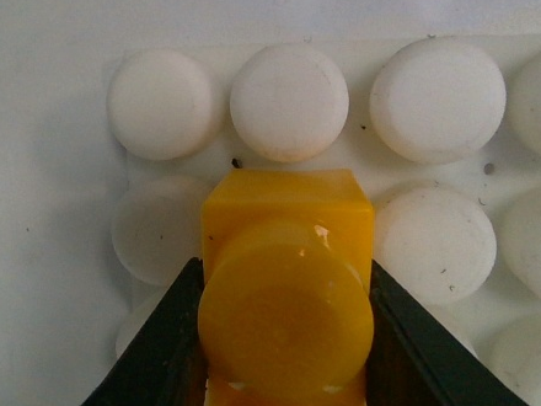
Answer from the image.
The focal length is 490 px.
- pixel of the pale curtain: Not in frame
- distance from camera to point (191,402) (millimetres): 78
- yellow block (x, y): (288,217)
